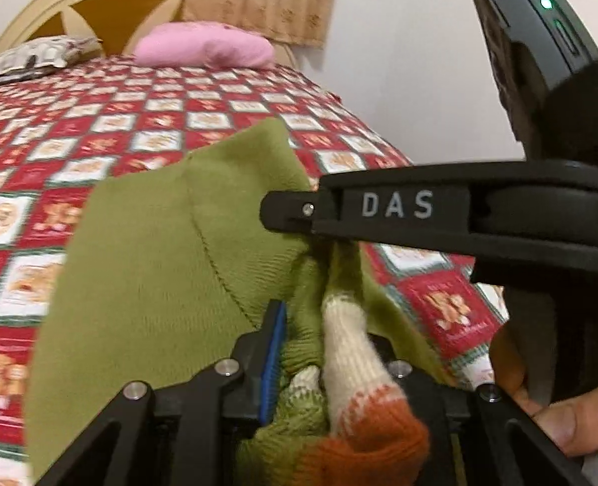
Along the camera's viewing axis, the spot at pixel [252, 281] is 5.3 inches out.
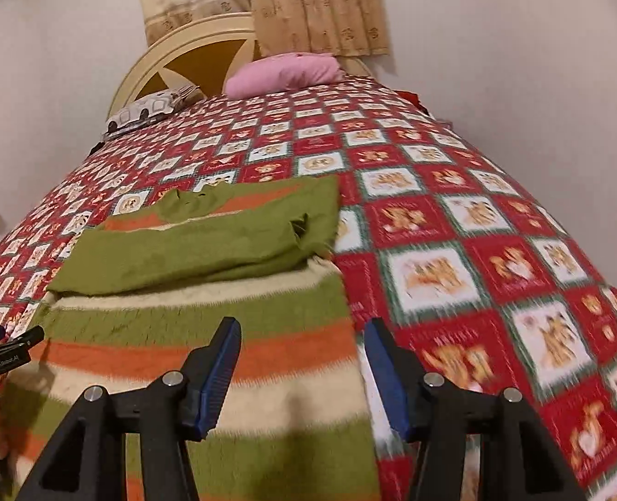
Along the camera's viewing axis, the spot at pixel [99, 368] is 7.5 inches out.
